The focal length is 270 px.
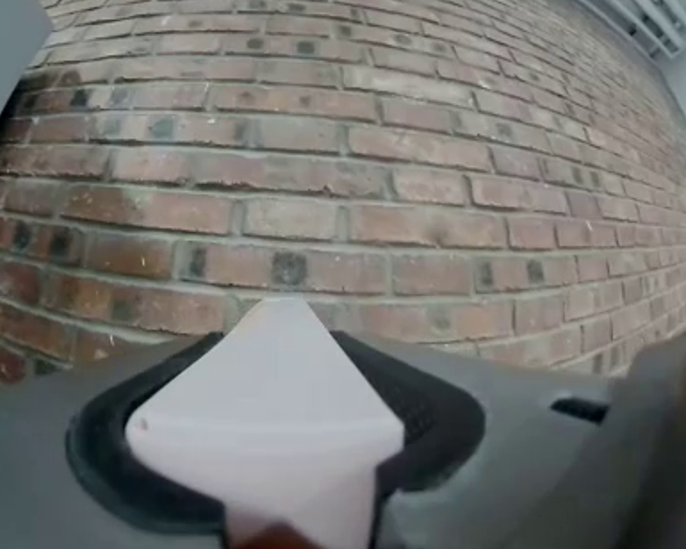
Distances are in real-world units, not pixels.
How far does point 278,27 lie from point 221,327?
0.47m

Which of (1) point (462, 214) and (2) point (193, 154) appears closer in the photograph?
(2) point (193, 154)

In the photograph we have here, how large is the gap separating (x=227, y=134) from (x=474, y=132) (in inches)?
15.04

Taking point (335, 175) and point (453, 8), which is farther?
point (453, 8)

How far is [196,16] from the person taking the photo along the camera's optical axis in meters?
0.28

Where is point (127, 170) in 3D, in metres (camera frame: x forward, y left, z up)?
(0.245, 0.265, 0.120)

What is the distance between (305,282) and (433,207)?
0.20 metres

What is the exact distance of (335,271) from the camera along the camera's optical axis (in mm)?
310

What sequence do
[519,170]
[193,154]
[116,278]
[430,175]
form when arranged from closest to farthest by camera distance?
[116,278] < [193,154] < [430,175] < [519,170]

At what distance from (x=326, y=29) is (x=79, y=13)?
0.55 meters

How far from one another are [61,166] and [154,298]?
0.24m

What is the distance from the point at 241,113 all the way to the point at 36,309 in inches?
14.79

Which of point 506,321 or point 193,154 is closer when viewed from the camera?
point 193,154

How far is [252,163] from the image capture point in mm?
291

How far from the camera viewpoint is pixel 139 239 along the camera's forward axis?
0.25 metres

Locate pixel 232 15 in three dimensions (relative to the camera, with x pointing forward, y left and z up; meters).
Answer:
(0.298, 0.168, 0.444)

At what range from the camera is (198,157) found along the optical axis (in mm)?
273

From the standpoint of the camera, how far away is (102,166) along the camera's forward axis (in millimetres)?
234

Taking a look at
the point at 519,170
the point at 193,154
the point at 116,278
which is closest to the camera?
the point at 116,278

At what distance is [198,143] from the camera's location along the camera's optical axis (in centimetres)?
27.4

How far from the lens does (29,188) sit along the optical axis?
0.20m

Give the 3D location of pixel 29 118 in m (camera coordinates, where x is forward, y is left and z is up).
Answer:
(0.189, 0.485, 0.218)

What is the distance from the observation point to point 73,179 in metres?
0.22
